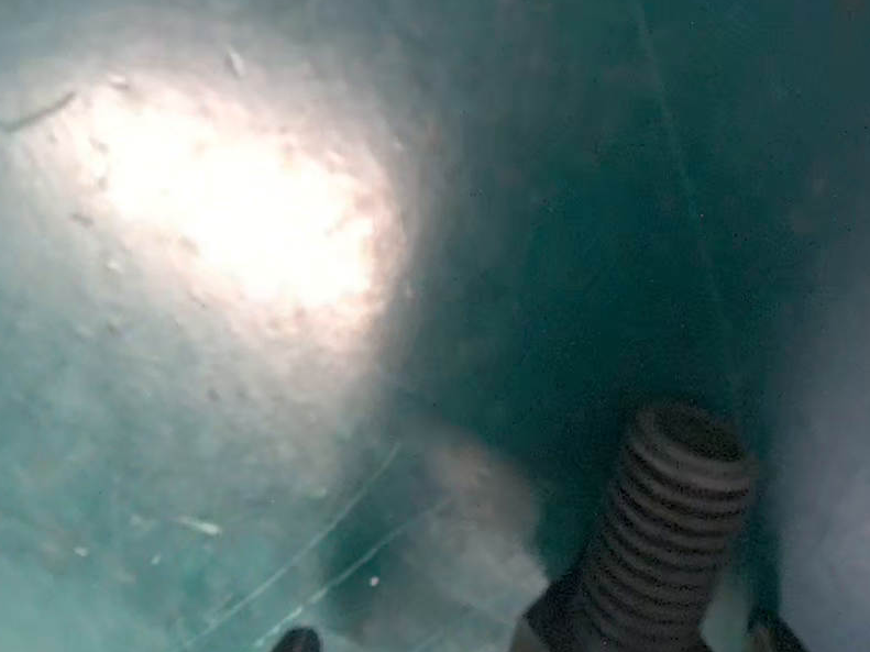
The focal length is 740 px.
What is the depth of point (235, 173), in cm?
7.5
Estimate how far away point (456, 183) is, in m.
0.07
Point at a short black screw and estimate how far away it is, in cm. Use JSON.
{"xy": [648, 575], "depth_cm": 7.4}
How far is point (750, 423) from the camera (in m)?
0.08
